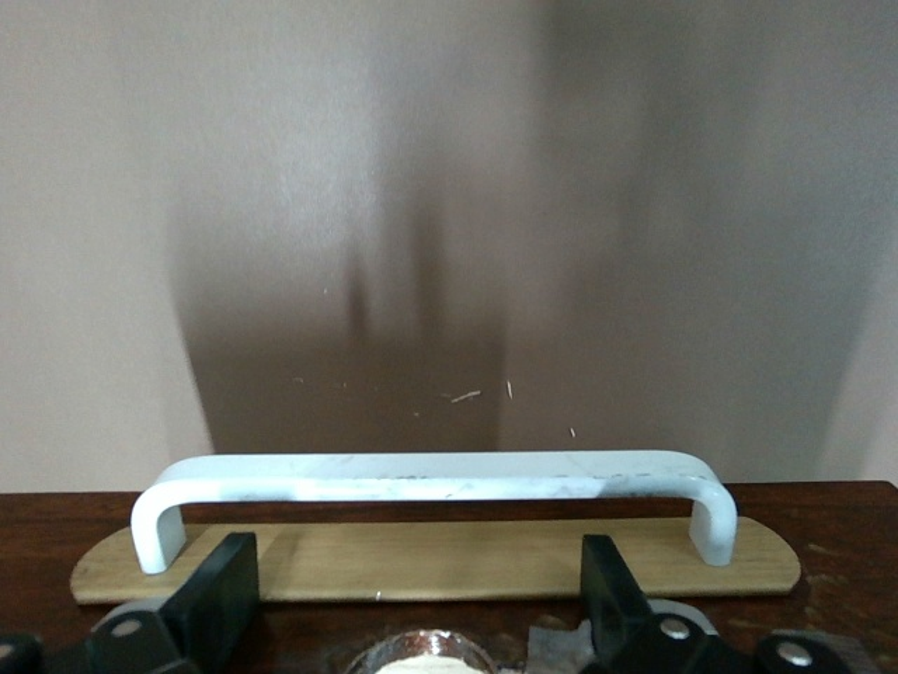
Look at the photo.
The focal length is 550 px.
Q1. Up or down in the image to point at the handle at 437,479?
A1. up

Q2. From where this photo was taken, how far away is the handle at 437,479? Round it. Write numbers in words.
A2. fifteen centimetres

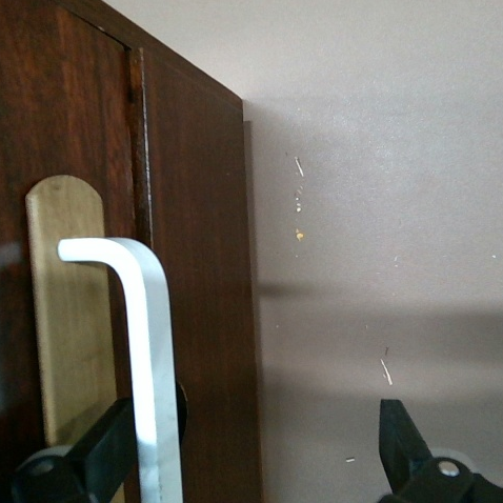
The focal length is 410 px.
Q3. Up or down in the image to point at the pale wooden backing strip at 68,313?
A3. up

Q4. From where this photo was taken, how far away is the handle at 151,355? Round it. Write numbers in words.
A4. twelve centimetres

